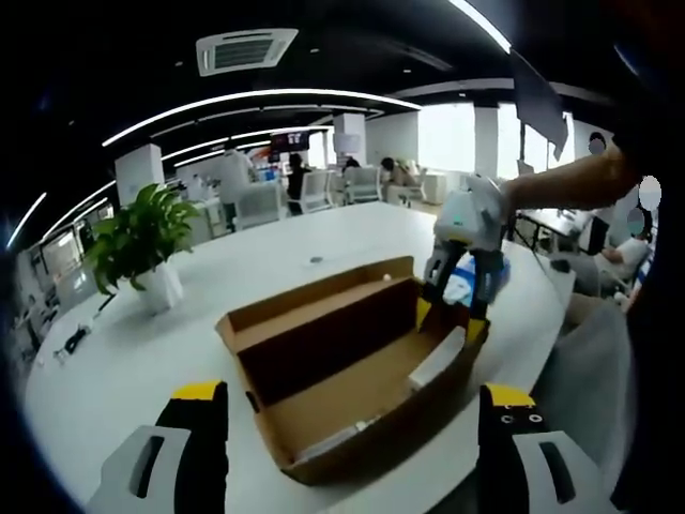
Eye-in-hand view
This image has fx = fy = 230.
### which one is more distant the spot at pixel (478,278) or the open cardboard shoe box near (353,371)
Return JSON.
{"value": "open cardboard shoe box near (353,371)"}

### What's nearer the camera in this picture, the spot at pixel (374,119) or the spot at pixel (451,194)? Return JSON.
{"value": "spot at pixel (451,194)"}

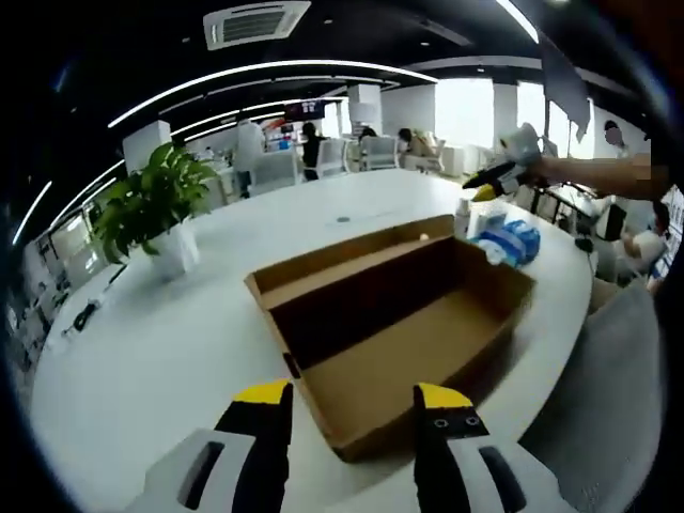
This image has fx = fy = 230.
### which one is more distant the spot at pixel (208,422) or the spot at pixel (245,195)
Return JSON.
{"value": "spot at pixel (245,195)"}

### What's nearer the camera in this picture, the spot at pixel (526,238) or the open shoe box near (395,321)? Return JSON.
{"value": "open shoe box near (395,321)"}

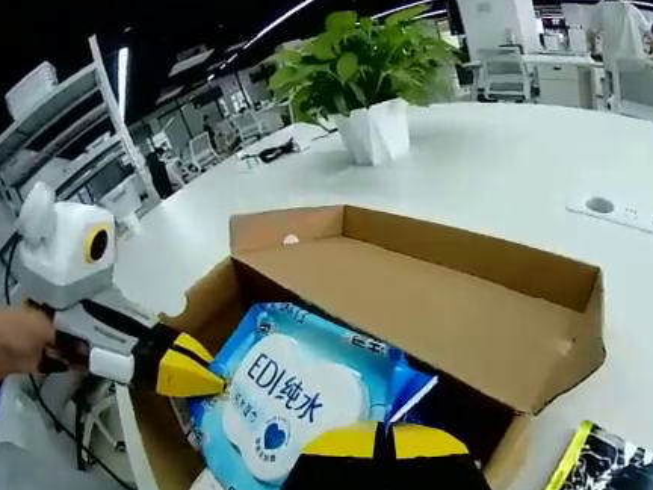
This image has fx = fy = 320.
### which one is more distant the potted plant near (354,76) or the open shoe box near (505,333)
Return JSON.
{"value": "potted plant"}

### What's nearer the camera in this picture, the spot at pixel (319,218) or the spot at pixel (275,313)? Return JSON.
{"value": "spot at pixel (275,313)"}

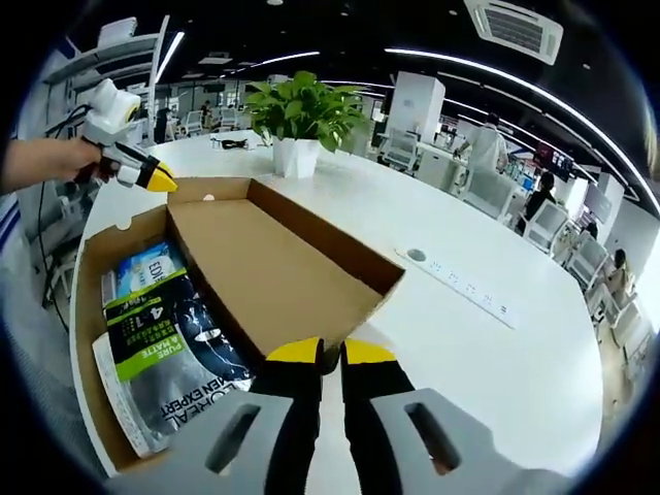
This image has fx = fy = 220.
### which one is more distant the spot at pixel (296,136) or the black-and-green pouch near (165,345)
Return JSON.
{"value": "spot at pixel (296,136)"}

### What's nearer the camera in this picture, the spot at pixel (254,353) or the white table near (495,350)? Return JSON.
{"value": "spot at pixel (254,353)"}

